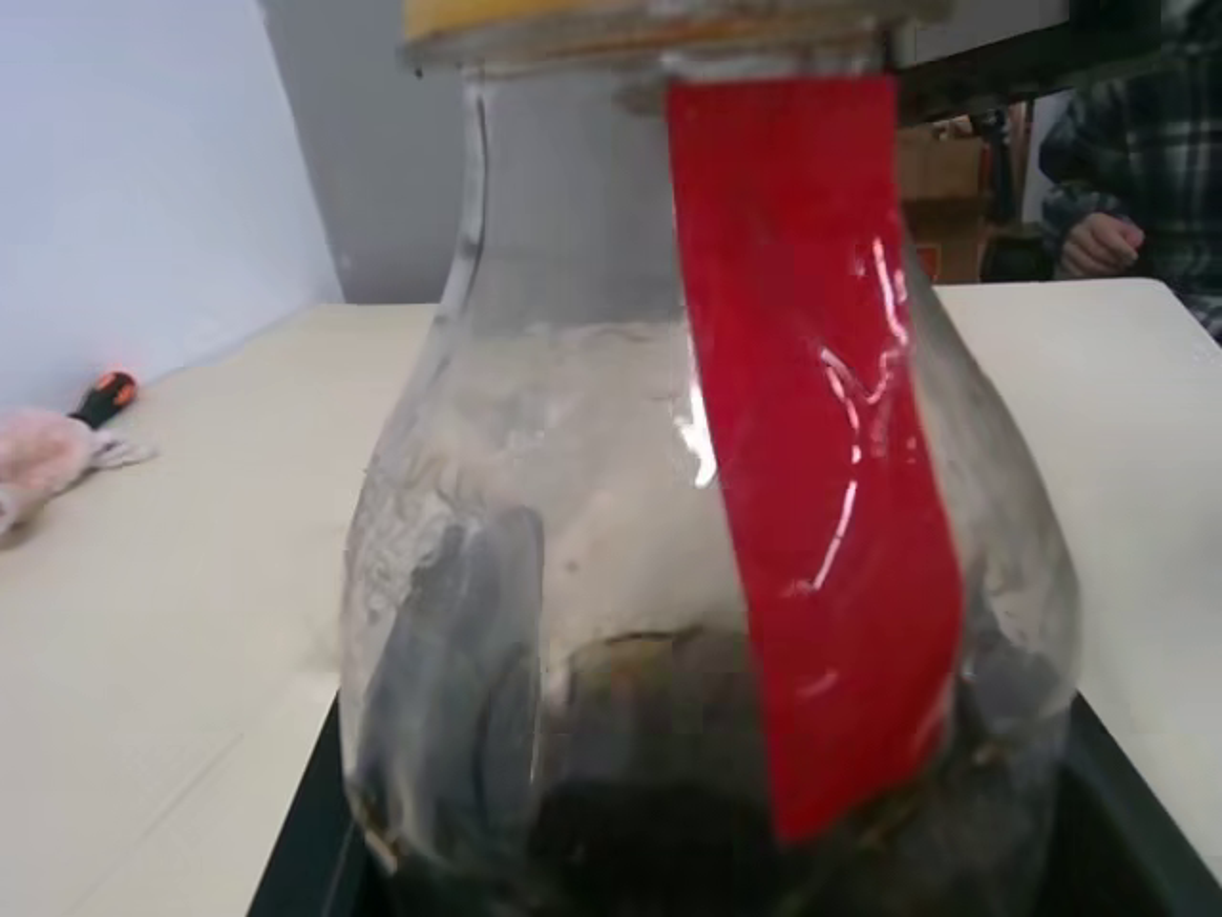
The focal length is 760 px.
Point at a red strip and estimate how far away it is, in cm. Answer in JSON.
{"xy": [787, 211], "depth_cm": 6.6}
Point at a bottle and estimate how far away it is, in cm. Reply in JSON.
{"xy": [646, 507], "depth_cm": 6.7}
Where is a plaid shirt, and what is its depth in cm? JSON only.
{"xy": [1131, 151], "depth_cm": 92.0}
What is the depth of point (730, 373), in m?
0.07
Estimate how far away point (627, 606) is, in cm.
6.5
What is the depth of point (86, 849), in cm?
23.9
